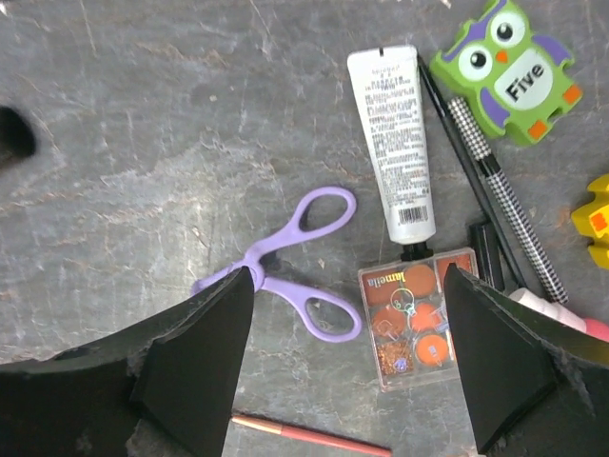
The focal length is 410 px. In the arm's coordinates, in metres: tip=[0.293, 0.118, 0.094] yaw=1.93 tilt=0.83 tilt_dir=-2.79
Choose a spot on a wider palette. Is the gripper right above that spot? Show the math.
Wider palette: pixel (401, 285)
Spot straight below the gripper: (348, 251)
Error right in the picture ≈ 0.029 m
Error up in the picture ≈ -0.017 m
Picture right, in the arm's axes = (cos(yaw), sin(yaw)) = (cos(1.93), sin(1.93)) = (-0.352, 0.936)
Picture up, in the arm's axes = (-sin(yaw), cos(yaw)) = (-0.936, -0.352)
Move = error right × picture right + error up × picture up = 0.029 × (-0.352, 0.936) + (-0.017) × (-0.936, -0.352) = (0.006, 0.033) m
Target = tip + move = (0.293, 0.118) + (0.006, 0.033) = (0.299, 0.151) m
Length of the move = √(0.006² + 0.033²) = 0.034 m
Lined up (within 0.02 m)? 0.034 ≥ 0.02, so no
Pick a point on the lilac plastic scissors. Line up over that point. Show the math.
Lilac plastic scissors: pixel (291, 235)
Spot straight below the gripper: (348, 251)
Error right in the picture ≈ -0.030 m
Error up in the picture ≈ 0.010 m
Picture right, in the arm's axes = (cos(yaw), sin(yaw)) = (cos(1.93), sin(1.93)) = (-0.352, 0.936)
Picture up, in the arm's axes = (-sin(yaw), cos(yaw)) = (-0.936, -0.352)
Move = error right × picture right + error up × picture up = -0.030 × (-0.352, 0.936) + 0.010 × (-0.936, -0.352) = (0.001, -0.032) m
Target = tip + move = (0.293, 0.118) + (0.001, -0.032) = (0.294, 0.086) m
Length of the move = √(0.001² + (-0.032)²) = 0.032 m
Lined up before moving (within 0.02 m)? 0.032 ≥ 0.02, so no
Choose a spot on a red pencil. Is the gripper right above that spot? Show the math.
Red pencil: pixel (261, 424)
Spot straight below the gripper: (348, 251)
Error right in the picture ≈ -0.051 m
Error up in the picture ≈ -0.101 m
Picture right, in the arm's axes = (cos(yaw), sin(yaw)) = (cos(1.93), sin(1.93)) = (-0.352, 0.936)
Picture up, in the arm's axes = (-sin(yaw), cos(yaw)) = (-0.936, -0.352)
Move = error right × picture right + error up × picture up = -0.051 × (-0.352, 0.936) + (-0.101) × (-0.936, -0.352) = (0.112, -0.012) m
Target = tip + move = (0.293, 0.118) + (0.112, -0.012) = (0.405, 0.106) m
Length of the move = √(0.112² + (-0.012)²) = 0.113 m
Lined up (within 0.02 m)? 0.113 ≥ 0.02, so no
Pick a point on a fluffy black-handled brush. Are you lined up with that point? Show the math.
Fluffy black-handled brush: pixel (6, 140)
Spot straight below the gripper: (348, 251)
Error right in the picture ≈ -0.181 m
Error up in the picture ≈ 0.061 m
Picture right, in the arm's axes = (cos(yaw), sin(yaw)) = (cos(1.93), sin(1.93)) = (-0.352, 0.936)
Picture up, in the arm's axes = (-sin(yaw), cos(yaw)) = (-0.936, -0.352)
Move = error right × picture right + error up × picture up = -0.181 × (-0.352, 0.936) + 0.061 × (-0.936, -0.352) = (0.007, -0.191) m
Target = tip + move = (0.293, 0.118) + (0.007, -0.191) = (0.300, -0.073) m
Length of the move = √(0.007² + (-0.191)²) = 0.191 m
Lined up (within 0.02 m)? 0.191 ≥ 0.02, so no
